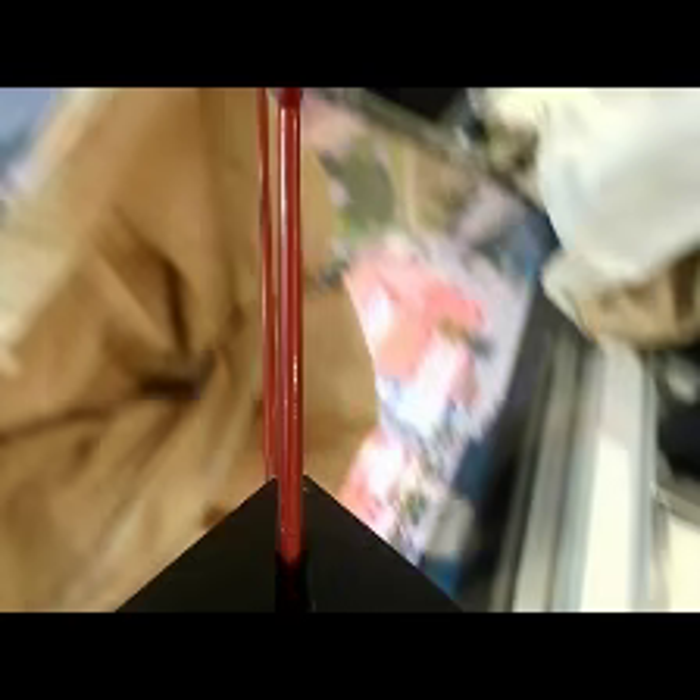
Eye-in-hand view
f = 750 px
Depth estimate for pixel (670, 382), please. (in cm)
about 83.9 centimeters

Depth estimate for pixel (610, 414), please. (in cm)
about 77.3 centimeters

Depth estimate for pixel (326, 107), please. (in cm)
about 100.0 centimeters

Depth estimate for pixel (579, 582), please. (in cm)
about 61.0 centimeters

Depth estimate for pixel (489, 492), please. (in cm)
about 64.6 centimeters

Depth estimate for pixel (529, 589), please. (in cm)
about 59.0 centimeters

